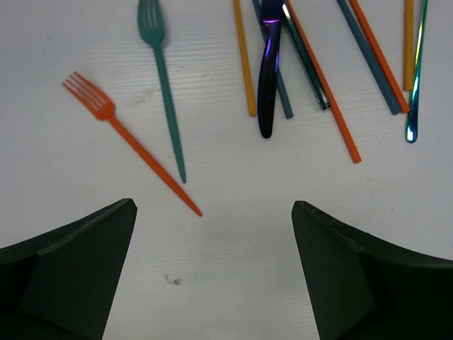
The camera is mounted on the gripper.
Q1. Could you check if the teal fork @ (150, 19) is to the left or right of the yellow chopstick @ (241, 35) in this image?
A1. left

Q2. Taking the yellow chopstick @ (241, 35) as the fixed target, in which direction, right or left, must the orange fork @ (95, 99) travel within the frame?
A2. right

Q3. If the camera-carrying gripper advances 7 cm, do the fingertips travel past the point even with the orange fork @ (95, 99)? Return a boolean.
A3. False

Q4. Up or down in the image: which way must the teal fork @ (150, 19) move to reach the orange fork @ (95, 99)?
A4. down

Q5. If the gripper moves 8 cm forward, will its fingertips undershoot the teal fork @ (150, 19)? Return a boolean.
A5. True

